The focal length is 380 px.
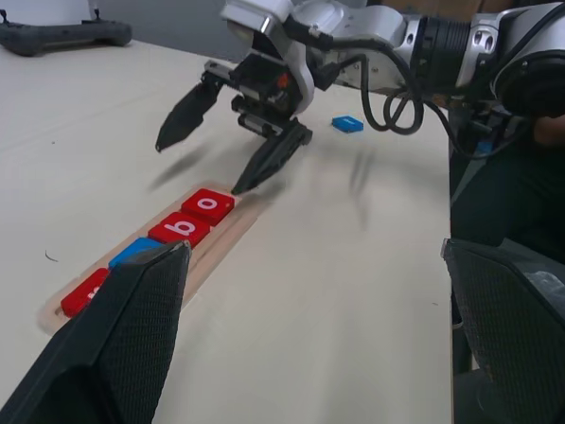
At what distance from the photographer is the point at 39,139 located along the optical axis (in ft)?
1.110

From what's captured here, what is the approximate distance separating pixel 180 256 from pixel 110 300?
0.033 metres

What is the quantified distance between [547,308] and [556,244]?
1.038m

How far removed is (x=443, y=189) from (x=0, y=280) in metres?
0.344

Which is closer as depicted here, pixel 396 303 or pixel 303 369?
pixel 303 369

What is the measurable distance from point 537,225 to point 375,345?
0.922 meters

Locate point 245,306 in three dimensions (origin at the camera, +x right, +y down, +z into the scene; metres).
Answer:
(-0.020, 0.052, 0.203)

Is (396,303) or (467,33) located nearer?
(396,303)

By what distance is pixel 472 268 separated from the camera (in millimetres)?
88

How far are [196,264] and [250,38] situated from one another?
0.510 ft

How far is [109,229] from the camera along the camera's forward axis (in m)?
0.246

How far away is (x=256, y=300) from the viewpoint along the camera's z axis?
0.682 feet

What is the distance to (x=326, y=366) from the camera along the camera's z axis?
177 mm

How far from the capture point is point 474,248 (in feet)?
0.295

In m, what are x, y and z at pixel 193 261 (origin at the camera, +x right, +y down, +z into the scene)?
(-0.054, 0.031, 0.225)

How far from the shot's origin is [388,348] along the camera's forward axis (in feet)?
0.623

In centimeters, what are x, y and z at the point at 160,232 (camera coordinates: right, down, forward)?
(-7.6, 1.3, 23.1)

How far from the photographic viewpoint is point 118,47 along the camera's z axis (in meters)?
0.682

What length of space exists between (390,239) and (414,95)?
0.120 m

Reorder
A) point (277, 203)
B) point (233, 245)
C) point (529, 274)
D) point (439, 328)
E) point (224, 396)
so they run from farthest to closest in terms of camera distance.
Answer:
point (277, 203), point (233, 245), point (439, 328), point (224, 396), point (529, 274)

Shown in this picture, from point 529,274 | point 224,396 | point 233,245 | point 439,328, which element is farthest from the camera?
point 233,245

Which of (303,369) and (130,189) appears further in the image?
(130,189)

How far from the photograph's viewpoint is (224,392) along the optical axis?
0.160 meters
